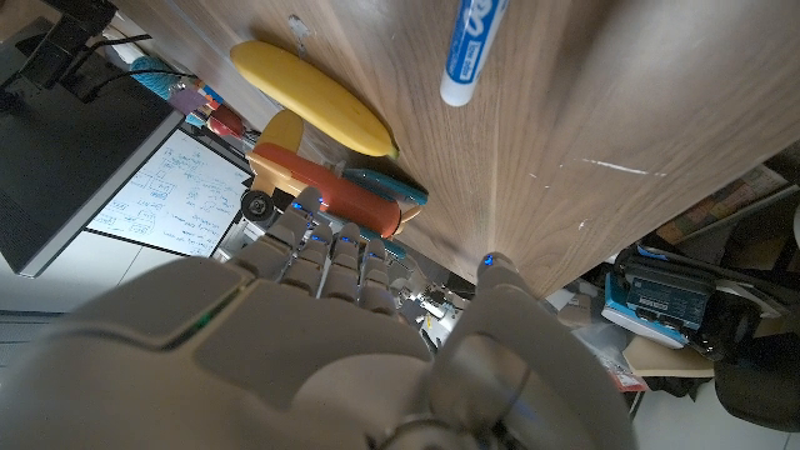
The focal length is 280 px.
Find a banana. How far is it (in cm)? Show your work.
Position in the image: (314, 98)
Edges: (303, 118), (330, 78)
Apparent size = sqrt((330 - 303)^2 + (118 - 78)^2) = 48 px
Actual size: about 3.9 cm
Distance from the camera = focal length * actual size / apparent size = 280 * 3.9 / 48 = 22.8 cm
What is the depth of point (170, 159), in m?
1.785
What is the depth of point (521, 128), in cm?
16.6
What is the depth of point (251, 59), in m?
0.240
